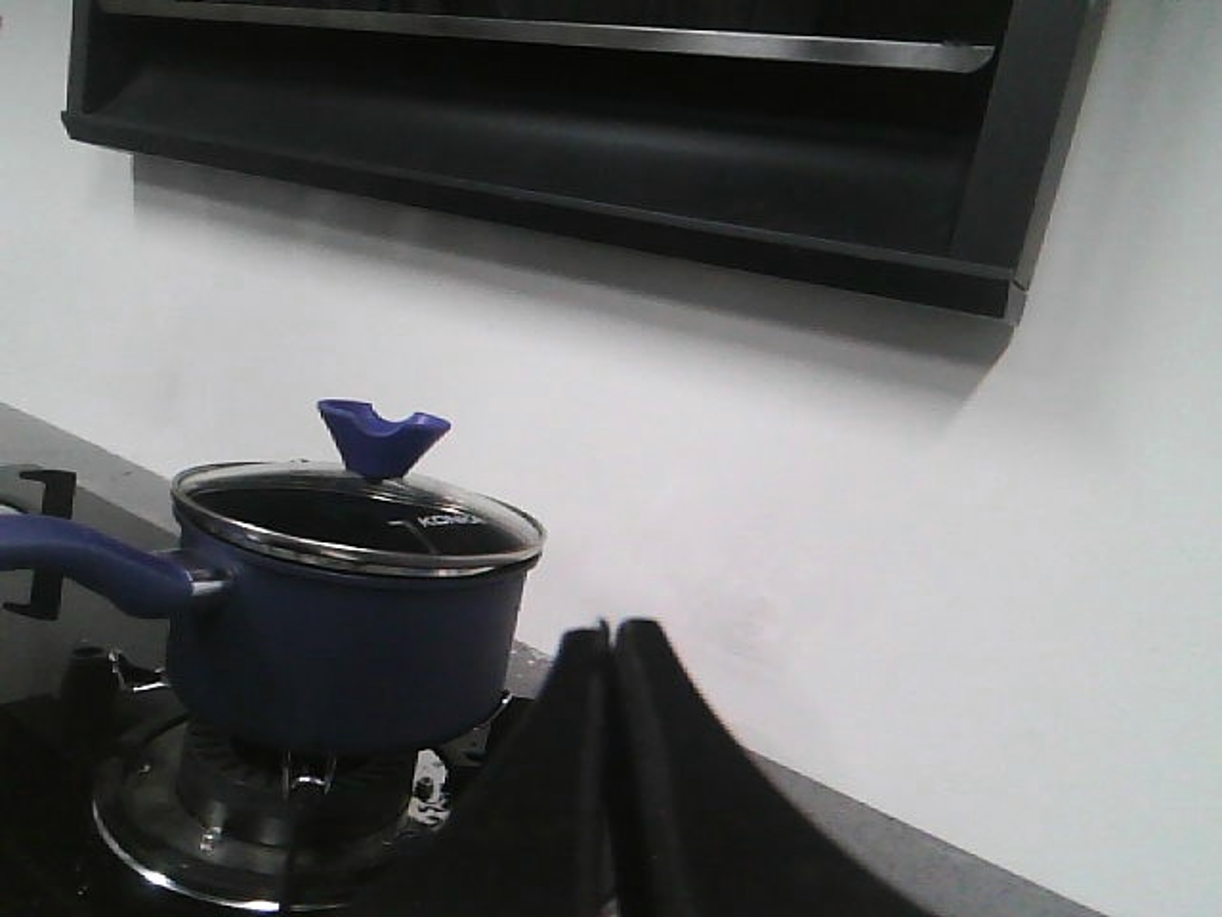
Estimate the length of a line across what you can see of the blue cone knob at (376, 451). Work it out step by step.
True size ≈ 2.8 cm
Opposite edges: (372, 479), (383, 418)
Size in the image = √((383 − 372)² + (479 − 418)²) = 62 px
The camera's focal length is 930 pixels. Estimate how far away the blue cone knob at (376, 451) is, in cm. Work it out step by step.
Distance from the camera = focal length × true size / size in the image = 930 × 2.8 / 62 = 42.0 cm
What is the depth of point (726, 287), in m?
0.63
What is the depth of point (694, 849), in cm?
6.8
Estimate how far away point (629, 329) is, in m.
0.67
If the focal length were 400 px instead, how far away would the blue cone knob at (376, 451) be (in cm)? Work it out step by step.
Distance from the camera = focal length × true size / size in the image = 400 × 2.8 / 62 = 18.1 cm
